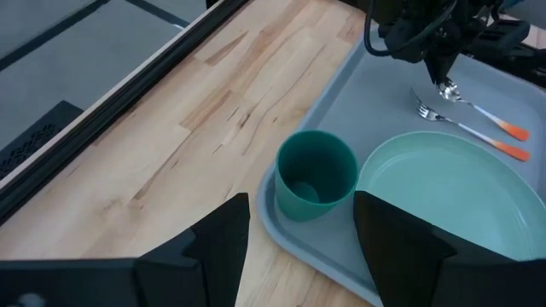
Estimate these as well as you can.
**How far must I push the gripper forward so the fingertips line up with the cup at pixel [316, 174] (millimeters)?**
209 mm

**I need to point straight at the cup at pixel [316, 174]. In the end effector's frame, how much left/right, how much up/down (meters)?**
0.038 m right, 0.079 m down

